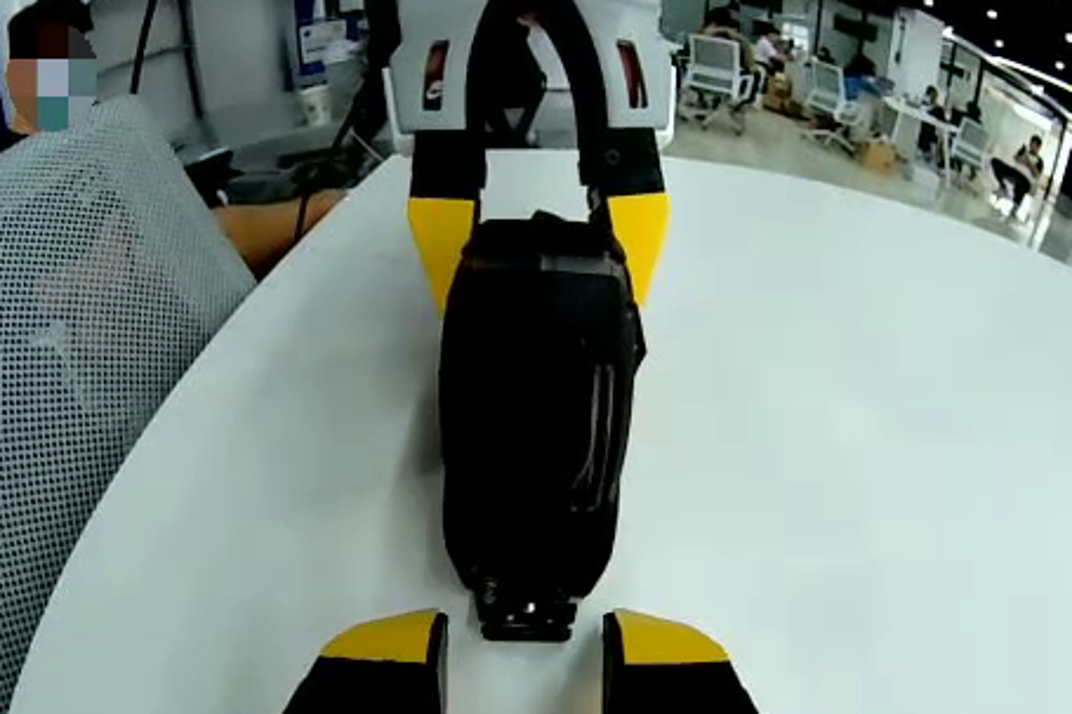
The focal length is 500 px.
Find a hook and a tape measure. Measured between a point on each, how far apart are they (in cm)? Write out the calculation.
Hook: at (528, 613), depth ≈ 12.2 cm
Tape measure: at (533, 394), depth ≈ 11.2 cm
Difference across the image ≈ 6.0 cm
Depth difference = 12.2 - 11.2 = 1.0 cm
Straight-line distance = sqrt(difference across the image^2 + depth difference^2) = sqrt(6.0^2 + 1.0^2) = 6.1 cm
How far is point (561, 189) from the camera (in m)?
0.403
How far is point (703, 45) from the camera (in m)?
3.221
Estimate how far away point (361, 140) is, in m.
0.954
